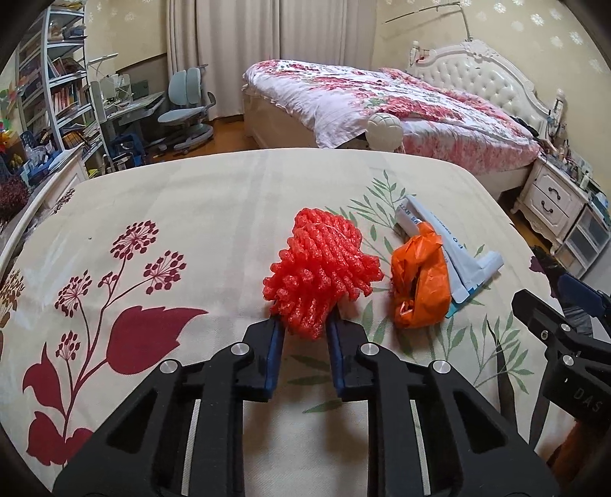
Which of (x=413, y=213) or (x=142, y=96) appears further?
(x=142, y=96)

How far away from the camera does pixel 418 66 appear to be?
6.357ft

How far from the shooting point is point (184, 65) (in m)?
1.652

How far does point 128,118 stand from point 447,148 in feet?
6.833

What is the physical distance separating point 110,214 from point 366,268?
28.9 centimetres

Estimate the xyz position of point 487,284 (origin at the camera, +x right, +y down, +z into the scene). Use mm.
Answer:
(153, 31, 154)

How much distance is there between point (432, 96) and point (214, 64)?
85.41 inches

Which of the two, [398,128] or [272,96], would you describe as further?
[272,96]

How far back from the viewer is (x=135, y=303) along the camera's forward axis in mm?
136

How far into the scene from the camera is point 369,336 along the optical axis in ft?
0.424

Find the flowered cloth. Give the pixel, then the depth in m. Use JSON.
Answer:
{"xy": [191, 214], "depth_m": 0.206}

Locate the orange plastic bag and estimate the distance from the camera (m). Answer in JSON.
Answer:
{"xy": [418, 285], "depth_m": 0.120}

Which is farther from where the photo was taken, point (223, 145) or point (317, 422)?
point (223, 145)

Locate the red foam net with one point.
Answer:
[323, 270]

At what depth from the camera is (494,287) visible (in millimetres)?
152

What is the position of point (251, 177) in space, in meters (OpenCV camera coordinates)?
(-0.061, -0.078, 0.251)

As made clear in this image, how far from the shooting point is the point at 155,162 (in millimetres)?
1683

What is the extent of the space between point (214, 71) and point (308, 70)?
1191mm

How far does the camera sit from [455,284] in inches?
5.64

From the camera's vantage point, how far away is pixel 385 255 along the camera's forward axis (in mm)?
174
